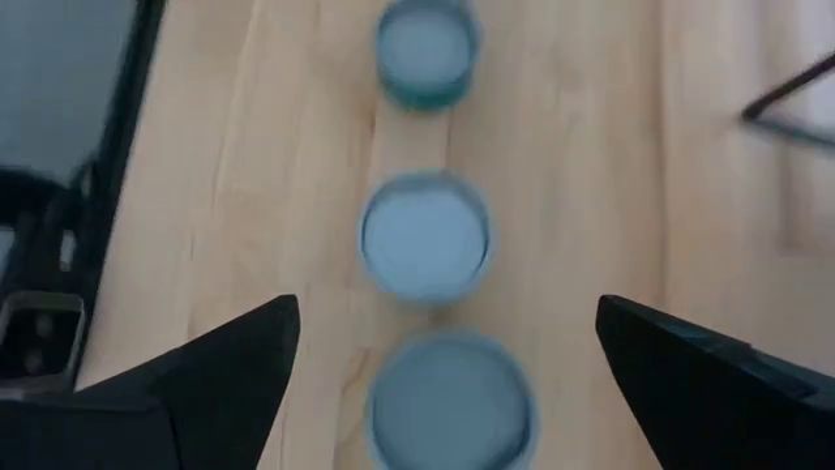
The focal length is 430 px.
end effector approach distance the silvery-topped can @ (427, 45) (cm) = 17.7
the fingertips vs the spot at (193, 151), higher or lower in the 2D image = lower
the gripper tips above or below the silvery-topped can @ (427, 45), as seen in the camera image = below
